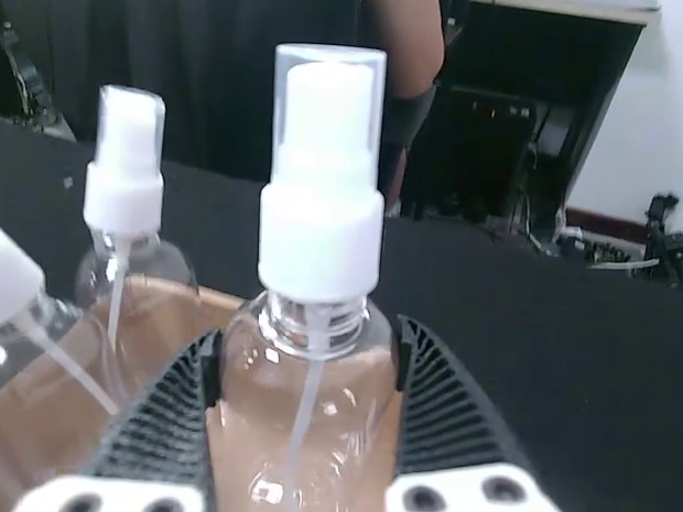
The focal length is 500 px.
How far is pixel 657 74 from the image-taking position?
1422mm

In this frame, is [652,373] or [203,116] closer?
[652,373]

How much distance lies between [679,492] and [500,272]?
6.24 inches

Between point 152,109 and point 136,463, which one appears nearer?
point 136,463

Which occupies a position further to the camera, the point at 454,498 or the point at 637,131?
the point at 637,131

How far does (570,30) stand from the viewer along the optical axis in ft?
4.654

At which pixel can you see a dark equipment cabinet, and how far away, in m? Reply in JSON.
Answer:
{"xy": [515, 113], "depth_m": 1.606}

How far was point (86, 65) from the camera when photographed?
0.565 metres

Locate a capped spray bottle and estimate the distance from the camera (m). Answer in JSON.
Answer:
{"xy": [315, 246], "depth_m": 0.096}

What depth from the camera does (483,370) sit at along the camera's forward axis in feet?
0.927

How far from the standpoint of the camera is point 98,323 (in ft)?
0.564

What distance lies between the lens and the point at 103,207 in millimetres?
165

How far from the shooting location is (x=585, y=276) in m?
0.349

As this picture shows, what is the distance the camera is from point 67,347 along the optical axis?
0.519 ft

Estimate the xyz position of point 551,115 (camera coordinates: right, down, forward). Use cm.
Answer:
(66.9, -45.0, 161.2)

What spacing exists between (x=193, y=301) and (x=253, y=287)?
0.353 feet

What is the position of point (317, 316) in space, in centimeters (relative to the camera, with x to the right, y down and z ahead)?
(-0.5, 1.3, 10.5)

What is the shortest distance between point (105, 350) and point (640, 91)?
66.34 inches

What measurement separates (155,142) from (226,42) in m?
0.435
